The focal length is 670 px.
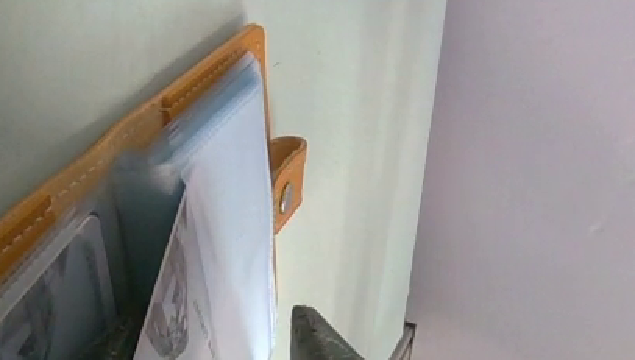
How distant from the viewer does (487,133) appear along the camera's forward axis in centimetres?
70.9

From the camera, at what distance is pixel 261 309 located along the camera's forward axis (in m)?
0.186

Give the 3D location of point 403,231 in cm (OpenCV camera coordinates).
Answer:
(7.0, 4.4, 57.4)

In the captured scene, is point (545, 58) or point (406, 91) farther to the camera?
point (545, 58)

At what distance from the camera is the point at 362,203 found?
1.287 feet

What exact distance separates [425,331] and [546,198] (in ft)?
0.618

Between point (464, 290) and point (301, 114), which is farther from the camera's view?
point (464, 290)

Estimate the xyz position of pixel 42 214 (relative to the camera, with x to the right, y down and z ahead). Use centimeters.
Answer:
(-4.6, 0.6, 10.7)

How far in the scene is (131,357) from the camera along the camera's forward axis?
0.368 ft

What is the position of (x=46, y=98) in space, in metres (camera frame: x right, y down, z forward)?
(-0.047, -0.014, 0.112)

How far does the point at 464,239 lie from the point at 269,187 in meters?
0.571

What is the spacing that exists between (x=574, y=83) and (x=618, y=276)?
19.2cm

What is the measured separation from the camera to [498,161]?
0.708m

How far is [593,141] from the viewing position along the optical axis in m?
0.683

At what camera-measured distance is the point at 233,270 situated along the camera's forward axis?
16.1cm

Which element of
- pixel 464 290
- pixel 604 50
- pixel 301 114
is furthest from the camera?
pixel 464 290

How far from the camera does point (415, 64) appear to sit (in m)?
0.516

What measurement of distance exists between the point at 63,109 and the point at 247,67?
62 millimetres

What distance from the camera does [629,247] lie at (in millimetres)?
684

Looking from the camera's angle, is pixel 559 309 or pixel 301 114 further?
pixel 559 309

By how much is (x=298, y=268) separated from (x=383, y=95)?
16.0cm

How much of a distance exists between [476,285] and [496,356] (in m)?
0.079

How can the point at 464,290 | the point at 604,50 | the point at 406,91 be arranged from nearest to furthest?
the point at 406,91 → the point at 604,50 → the point at 464,290
